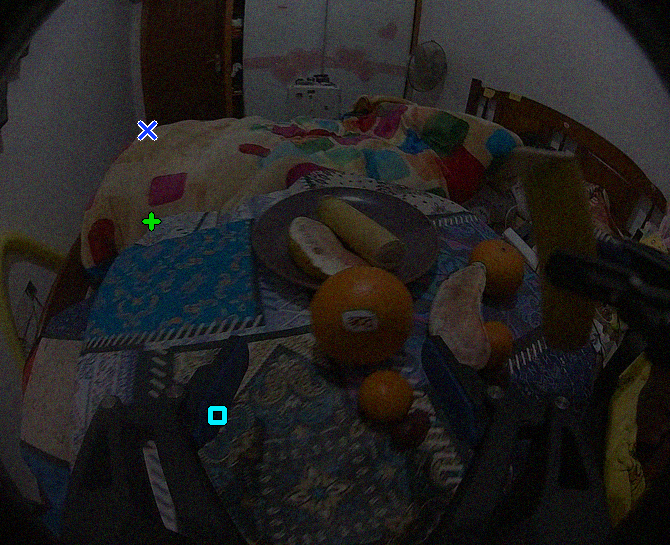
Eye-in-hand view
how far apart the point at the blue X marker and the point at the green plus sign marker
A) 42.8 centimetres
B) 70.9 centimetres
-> A)
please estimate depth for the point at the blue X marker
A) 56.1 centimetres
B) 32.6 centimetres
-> A)
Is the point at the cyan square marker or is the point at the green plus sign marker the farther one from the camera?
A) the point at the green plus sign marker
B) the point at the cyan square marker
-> A)
